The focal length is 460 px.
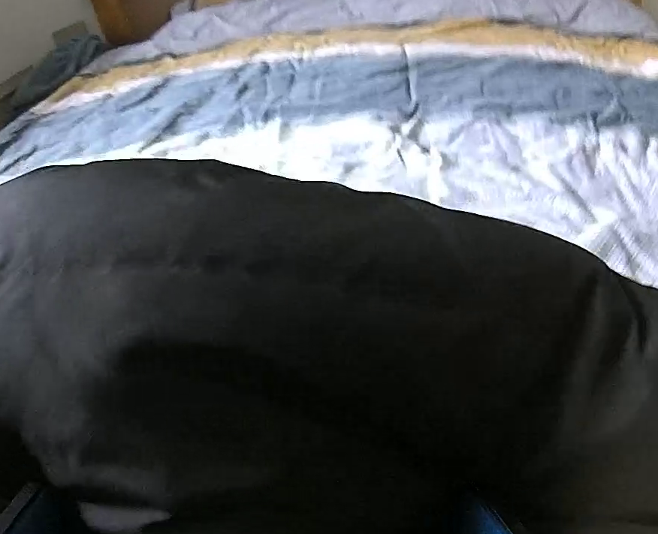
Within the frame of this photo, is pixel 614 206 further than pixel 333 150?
No

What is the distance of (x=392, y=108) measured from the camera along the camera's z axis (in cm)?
57.6

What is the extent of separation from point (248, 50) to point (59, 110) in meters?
0.457

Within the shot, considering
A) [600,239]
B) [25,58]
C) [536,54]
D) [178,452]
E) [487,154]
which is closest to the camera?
[178,452]

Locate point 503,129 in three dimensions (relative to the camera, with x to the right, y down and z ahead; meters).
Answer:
(0.204, -0.164, 0.500)

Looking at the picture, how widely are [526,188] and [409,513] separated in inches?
14.38

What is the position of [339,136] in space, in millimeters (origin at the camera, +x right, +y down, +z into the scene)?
(16, -151, 523)

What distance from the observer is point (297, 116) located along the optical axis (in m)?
0.588

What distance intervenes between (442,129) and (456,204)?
158 millimetres

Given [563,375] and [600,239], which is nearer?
[563,375]

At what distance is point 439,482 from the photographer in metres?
0.104

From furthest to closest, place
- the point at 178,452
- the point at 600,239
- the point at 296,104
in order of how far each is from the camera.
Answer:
the point at 296,104
the point at 600,239
the point at 178,452

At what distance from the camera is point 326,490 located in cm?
9.4

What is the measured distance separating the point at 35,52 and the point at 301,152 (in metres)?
1.616

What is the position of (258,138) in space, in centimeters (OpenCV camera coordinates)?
(-8.1, -15.9, 55.1)

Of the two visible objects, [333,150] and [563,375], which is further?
[333,150]

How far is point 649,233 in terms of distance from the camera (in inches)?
13.10

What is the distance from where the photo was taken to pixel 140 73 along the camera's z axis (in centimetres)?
97.9

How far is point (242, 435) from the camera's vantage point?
9.1 centimetres

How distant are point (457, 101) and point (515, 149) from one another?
153mm

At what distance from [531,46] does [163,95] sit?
71.3cm

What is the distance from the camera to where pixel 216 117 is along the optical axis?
0.633 metres

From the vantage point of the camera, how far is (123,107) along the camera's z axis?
2.597ft
